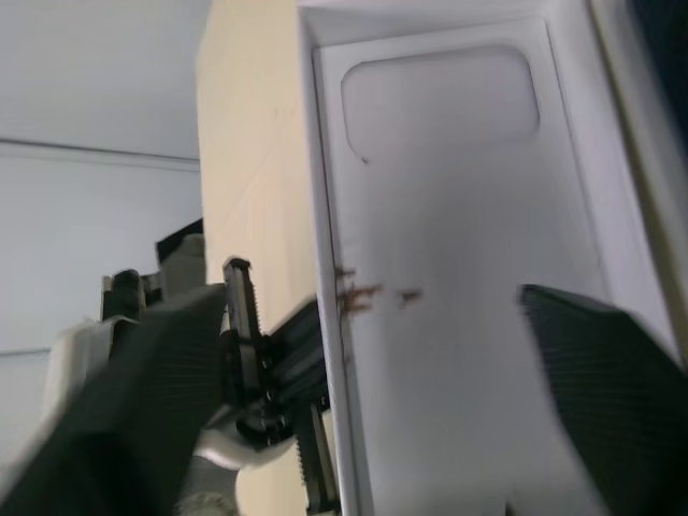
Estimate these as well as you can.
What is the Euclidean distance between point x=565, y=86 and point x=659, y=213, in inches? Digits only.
2.2
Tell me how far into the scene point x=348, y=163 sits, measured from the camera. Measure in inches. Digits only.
6.0
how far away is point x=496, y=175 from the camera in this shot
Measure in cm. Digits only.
15.0
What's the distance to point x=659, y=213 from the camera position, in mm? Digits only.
123
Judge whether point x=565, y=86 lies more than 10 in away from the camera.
no
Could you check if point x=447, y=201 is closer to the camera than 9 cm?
no
